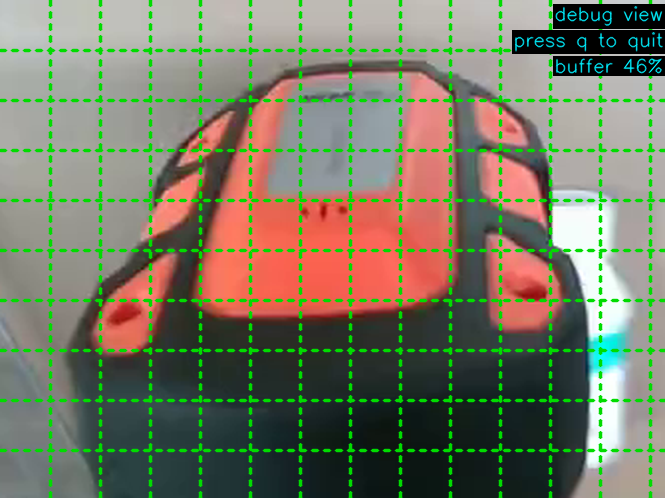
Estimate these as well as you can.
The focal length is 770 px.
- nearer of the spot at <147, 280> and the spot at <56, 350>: The spot at <147, 280>.
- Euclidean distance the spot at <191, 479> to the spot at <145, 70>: 0.253 m.
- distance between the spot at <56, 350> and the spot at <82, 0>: 0.147 m.
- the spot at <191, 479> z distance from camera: 0.074 m.
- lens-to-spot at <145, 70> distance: 0.304 m.
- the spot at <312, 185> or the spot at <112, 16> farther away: The spot at <112, 16>.
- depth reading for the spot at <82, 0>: 0.301 m.
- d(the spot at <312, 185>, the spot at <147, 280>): 0.024 m.
